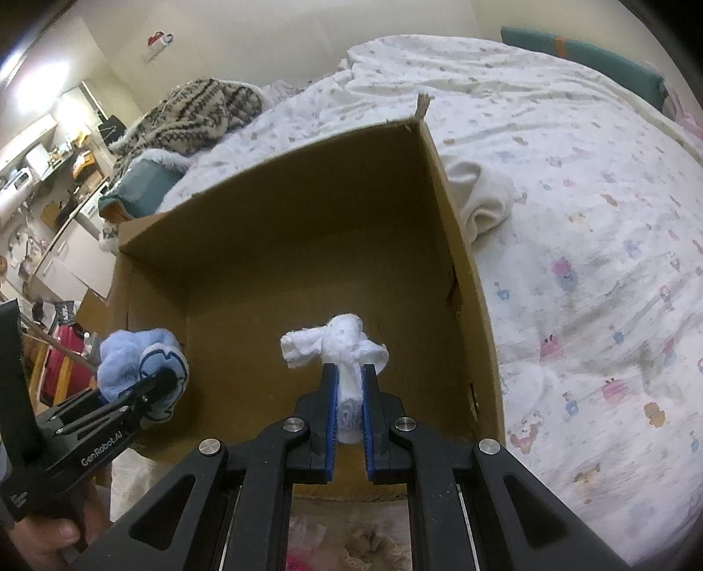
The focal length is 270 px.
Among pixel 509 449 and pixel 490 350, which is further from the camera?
pixel 509 449

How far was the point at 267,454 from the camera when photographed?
2.44 inches

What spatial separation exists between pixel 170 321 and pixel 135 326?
49mm

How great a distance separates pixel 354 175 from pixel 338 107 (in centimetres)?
68.1

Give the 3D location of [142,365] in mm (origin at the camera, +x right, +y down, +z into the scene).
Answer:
(-154, 45, 155)

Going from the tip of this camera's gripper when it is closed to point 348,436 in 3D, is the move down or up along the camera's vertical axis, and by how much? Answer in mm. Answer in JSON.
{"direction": "down", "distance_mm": 19}

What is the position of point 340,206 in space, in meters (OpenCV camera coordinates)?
(-0.006, -0.074, 0.194)

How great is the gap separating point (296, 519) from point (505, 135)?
1.736 ft

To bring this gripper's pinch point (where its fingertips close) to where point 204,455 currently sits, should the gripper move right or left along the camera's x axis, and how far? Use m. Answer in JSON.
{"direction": "left", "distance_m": 0.041}

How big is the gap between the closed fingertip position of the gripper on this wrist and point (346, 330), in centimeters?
2.4

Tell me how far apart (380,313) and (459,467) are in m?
0.150

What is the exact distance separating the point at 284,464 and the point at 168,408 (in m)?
0.166

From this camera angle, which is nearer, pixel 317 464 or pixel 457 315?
pixel 317 464

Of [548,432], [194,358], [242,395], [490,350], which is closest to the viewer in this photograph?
[490,350]

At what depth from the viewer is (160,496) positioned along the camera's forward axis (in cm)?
4.1

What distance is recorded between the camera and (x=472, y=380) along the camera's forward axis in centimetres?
13.2

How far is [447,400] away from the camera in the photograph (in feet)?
0.569

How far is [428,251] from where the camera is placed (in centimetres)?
20.5

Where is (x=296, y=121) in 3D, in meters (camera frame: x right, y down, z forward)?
(-0.158, -0.551, 0.665)

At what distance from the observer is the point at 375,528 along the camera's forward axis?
13.4cm

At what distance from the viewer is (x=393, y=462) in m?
0.064

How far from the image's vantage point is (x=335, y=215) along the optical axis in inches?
8.08

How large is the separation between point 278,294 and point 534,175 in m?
0.323

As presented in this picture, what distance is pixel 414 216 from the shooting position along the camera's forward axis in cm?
21.2

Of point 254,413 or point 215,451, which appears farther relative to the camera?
point 254,413

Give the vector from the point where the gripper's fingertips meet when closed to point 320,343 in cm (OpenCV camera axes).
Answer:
(-1.6, -1.7, 0.3)

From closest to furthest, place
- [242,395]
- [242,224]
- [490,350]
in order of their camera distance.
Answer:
1. [490,350]
2. [242,224]
3. [242,395]
